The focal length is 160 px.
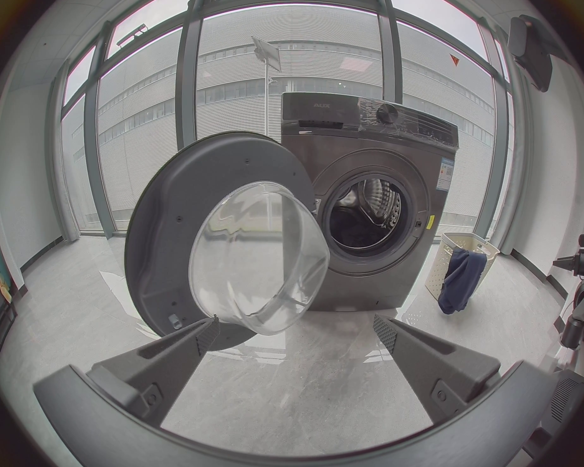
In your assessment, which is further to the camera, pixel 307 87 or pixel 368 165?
pixel 307 87

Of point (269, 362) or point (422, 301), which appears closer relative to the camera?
point (269, 362)

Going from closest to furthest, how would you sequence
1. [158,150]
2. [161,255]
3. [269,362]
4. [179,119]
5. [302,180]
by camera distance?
1. [161,255]
2. [302,180]
3. [269,362]
4. [179,119]
5. [158,150]

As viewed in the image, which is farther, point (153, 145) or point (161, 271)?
point (153, 145)

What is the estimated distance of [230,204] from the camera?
23.4 cm

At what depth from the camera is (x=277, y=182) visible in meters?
0.307

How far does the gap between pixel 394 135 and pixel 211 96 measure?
1.313 m

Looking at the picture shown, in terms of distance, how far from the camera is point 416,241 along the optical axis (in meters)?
0.529

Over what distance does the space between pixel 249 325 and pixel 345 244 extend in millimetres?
546

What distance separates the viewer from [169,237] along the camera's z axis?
0.174m

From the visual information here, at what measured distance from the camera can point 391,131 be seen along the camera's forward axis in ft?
1.227

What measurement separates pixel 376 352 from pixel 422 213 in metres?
0.565

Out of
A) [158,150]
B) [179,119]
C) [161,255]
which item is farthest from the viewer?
[158,150]

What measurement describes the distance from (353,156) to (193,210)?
1.408ft

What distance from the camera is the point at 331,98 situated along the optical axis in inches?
14.13

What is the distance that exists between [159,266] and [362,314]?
31.88 inches

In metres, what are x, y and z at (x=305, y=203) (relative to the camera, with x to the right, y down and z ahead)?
(0.034, -0.075, 0.411)

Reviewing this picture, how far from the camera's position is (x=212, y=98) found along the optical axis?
3.141 feet

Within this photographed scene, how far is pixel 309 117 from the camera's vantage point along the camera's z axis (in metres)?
0.381

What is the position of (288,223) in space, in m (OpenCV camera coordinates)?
(-0.008, -0.020, 0.333)

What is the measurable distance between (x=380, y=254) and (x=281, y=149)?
50.4cm

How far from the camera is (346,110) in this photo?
1.202ft

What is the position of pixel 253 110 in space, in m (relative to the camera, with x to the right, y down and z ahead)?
(-0.280, -0.895, 1.007)
